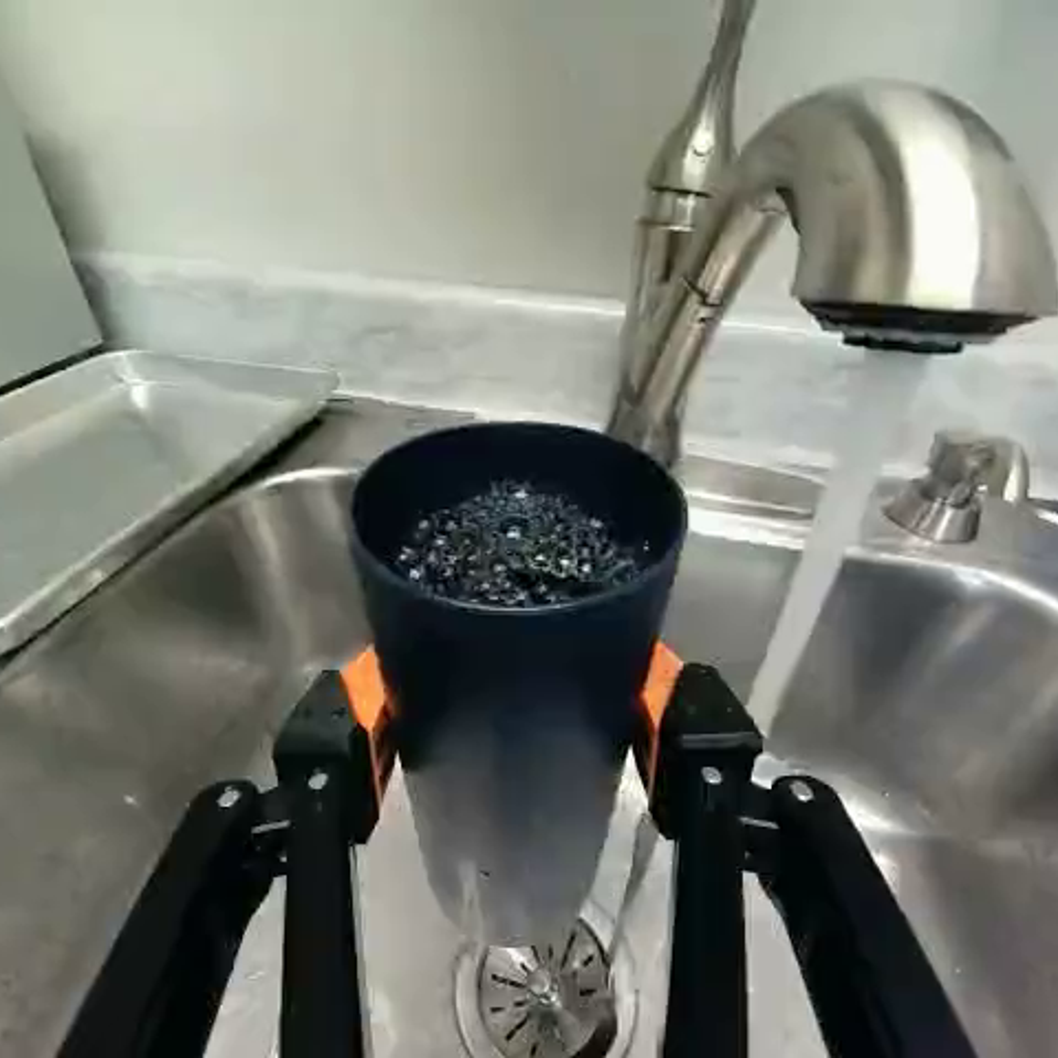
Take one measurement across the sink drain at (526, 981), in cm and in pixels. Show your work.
Real span: about 10.7 cm
Edge pixels: (457, 981), (631, 981)
Apparent span = 631 - 457 = 174 px
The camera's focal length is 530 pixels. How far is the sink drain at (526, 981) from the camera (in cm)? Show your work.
Distance = focal length * real span / apparent span = 530 * 10.7 / 174 = 32.6 cm
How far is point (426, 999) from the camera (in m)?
0.30
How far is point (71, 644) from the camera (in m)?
0.26
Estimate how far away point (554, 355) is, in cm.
42.1
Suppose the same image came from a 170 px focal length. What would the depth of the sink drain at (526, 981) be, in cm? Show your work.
Distance = focal length * real span / apparent span = 170 * 10.7 / 174 = 10.5 cm
